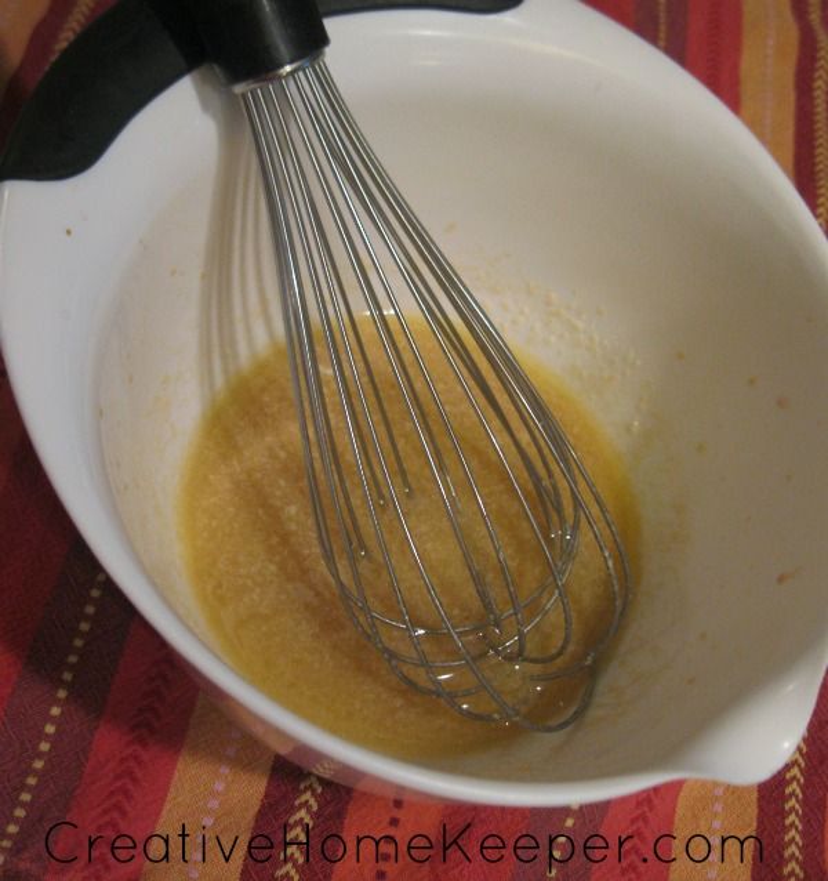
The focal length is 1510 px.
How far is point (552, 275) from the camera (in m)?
0.387
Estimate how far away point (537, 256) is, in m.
0.386
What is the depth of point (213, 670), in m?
0.267
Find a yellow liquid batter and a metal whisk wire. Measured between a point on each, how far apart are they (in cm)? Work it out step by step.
Yellow liquid batter: at (300, 591), depth: about 35.6 cm
Metal whisk wire: at (374, 470), depth: about 37.4 cm
Gap in the image plane: about 3.3 cm
Depth gap = 37.4 - 35.6 = 1.8 cm
Total distance = sqrt(gap in the image plane^2 + depth gap^2) = sqrt(3.3^2 + 1.8^2) = 3.8 cm
